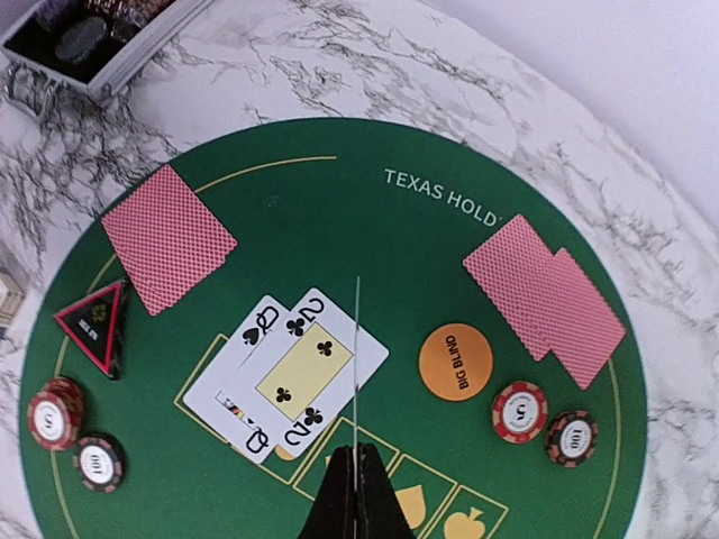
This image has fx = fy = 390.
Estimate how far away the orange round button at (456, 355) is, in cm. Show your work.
Physical size ~ 4.9 cm
Edge pixels: (456, 323), (456, 400)
Size in the image = 400 - 323 = 77 px
Depth = focal length * physical size / size in the image = 390 * 4.9 / 77 = 24.8 cm
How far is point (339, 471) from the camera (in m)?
0.078
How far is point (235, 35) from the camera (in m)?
0.299
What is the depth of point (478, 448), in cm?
22.2
